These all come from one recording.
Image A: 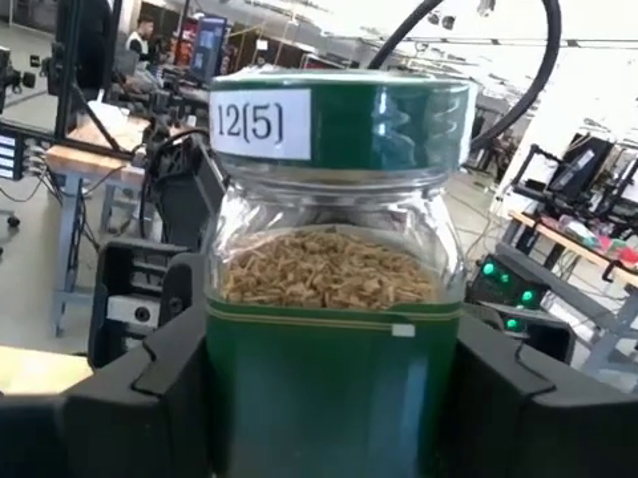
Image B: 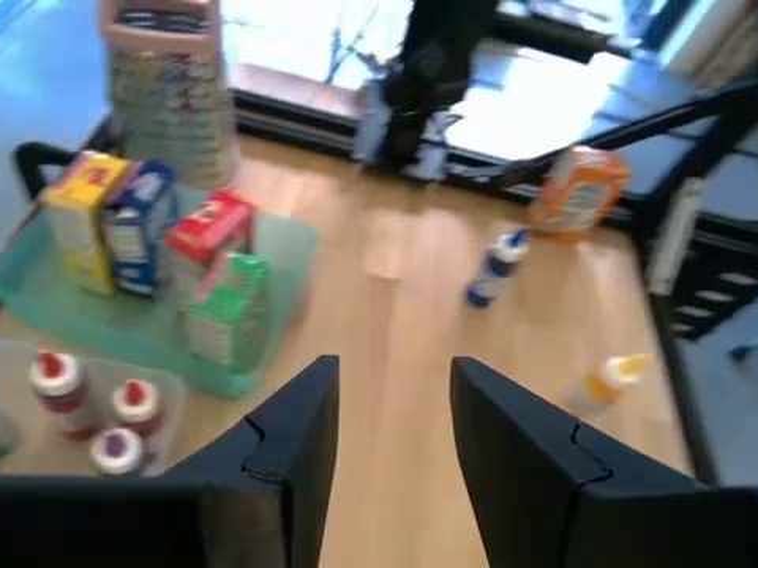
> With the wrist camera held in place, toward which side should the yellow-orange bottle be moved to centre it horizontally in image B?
left
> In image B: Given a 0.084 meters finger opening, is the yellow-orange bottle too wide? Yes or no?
yes
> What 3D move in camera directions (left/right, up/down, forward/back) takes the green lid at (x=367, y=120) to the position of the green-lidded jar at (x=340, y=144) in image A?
left: 0.003 meters; down: 0.003 meters; forward: 0.001 meters
